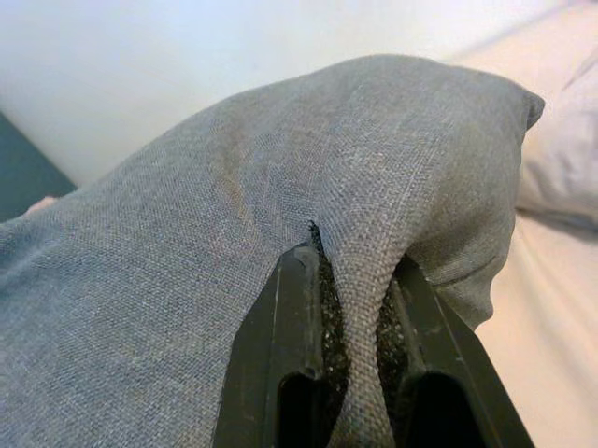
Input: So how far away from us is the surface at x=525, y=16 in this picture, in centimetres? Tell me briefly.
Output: The z-distance from the camera to the surface at x=525, y=16 is 88.4 cm.
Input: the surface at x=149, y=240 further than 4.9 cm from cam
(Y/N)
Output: Y
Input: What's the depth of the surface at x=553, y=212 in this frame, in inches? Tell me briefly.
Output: From where the picture was taken, the surface at x=553, y=212 is about 17.9 in away.
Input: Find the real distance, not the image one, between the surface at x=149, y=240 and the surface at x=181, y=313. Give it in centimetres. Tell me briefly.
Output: The distance from the surface at x=149, y=240 to the surface at x=181, y=313 is 3.1 cm.
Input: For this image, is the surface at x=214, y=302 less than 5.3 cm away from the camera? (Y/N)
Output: N
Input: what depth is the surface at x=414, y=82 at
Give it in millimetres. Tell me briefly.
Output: The surface at x=414, y=82 appears at a camera distance of 144 mm.
